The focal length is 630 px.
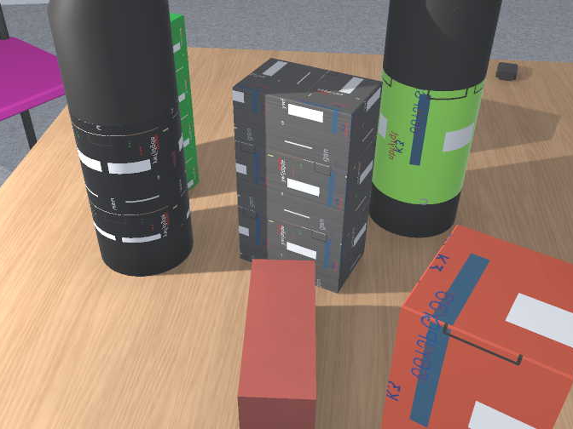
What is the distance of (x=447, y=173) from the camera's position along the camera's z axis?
57.5 cm

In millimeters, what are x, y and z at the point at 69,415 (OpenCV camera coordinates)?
(-156, 145, 452)

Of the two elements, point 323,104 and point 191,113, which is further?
point 191,113

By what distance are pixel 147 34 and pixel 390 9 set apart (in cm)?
20.1

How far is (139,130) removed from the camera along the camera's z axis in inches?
18.99

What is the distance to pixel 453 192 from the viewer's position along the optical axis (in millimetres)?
596

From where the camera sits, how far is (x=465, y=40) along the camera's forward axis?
498 millimetres

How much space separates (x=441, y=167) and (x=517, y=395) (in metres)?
0.336

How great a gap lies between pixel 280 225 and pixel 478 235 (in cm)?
25.7

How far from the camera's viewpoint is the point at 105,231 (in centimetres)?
54.7

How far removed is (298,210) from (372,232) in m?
0.127

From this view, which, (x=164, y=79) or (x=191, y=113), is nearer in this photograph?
(x=164, y=79)

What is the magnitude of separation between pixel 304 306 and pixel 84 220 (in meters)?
0.282

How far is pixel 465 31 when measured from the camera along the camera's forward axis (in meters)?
0.493

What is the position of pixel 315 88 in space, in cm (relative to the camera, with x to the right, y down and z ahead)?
(2.1, -9.5, 48.0)

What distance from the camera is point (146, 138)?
48.9 cm

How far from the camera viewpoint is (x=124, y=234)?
1.770 feet

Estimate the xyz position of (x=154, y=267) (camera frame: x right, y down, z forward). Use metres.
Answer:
(-0.118, 0.048, 0.566)

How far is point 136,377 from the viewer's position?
0.480 m

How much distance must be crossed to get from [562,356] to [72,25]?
1.189ft
